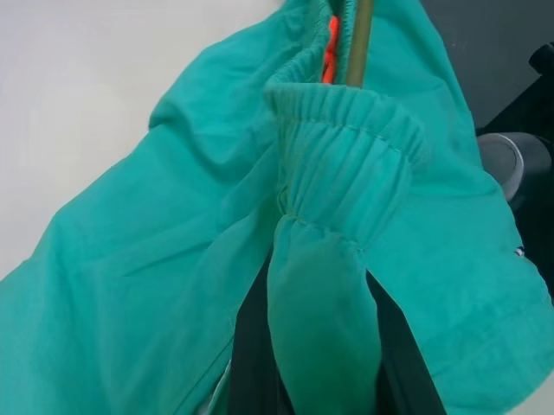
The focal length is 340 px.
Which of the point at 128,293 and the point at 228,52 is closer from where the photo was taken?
the point at 128,293

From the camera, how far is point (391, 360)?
59 mm

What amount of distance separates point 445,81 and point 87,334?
21.7 centimetres

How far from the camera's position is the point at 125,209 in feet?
0.561

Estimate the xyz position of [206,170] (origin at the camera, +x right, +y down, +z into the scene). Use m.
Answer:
(-0.038, -0.021, 0.182)

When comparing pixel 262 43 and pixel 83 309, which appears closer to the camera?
pixel 83 309

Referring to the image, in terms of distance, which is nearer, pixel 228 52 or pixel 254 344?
pixel 254 344

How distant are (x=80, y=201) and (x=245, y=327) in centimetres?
14.6

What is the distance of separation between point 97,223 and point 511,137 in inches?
15.51

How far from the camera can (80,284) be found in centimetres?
15.5

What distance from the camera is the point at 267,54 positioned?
0.218 m

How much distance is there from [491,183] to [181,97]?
16.4 centimetres

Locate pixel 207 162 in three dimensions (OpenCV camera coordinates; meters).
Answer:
(-0.037, -0.025, 0.181)

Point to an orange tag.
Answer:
(331, 52)

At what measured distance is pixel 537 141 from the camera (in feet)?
1.197

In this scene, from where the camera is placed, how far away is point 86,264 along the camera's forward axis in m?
0.159

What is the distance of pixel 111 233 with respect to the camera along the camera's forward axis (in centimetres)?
16.6

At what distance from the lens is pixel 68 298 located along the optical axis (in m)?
0.152
